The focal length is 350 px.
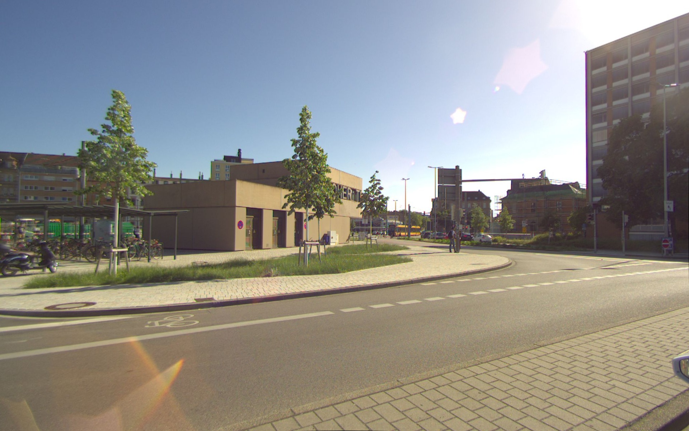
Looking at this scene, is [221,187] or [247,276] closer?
[247,276]

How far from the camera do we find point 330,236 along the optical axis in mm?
34734

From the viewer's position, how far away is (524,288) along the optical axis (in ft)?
27.9

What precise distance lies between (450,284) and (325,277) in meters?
3.52

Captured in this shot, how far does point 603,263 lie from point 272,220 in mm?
21112

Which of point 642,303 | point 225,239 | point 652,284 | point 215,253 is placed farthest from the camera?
point 225,239

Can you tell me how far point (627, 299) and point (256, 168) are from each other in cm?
3081

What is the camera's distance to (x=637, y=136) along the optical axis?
42033 mm

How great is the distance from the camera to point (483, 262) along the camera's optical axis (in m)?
14.8

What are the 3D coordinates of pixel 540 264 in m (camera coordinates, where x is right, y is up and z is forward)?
(8.05, -1.85, 14.73)

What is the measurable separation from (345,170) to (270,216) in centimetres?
1463

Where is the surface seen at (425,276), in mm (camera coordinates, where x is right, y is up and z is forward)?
(2370, -1689, 10727)

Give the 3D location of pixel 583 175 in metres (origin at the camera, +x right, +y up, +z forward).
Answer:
(49.26, 8.45, 73.72)

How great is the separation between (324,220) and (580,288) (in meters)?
27.3

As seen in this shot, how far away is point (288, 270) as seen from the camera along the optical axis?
467 inches

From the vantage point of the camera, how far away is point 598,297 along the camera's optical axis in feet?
23.5

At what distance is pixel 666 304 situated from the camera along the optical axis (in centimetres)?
611

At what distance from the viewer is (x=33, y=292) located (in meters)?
8.29

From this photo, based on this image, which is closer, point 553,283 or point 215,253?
point 553,283

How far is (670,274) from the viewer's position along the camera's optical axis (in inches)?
432

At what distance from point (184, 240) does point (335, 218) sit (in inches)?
622

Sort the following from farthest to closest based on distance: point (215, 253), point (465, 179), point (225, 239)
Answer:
point (465, 179) > point (225, 239) > point (215, 253)

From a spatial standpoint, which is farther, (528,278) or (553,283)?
(528,278)
